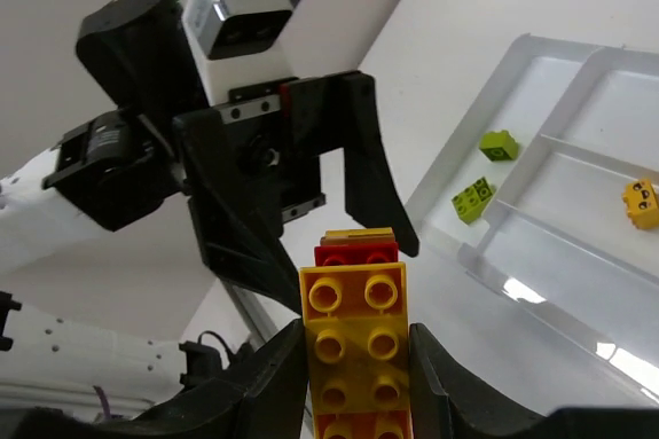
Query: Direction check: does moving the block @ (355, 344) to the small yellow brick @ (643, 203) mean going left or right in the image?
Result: right
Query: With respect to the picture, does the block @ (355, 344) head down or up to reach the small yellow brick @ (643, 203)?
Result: up
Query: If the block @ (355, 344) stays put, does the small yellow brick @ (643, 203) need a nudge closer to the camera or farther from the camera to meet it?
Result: closer
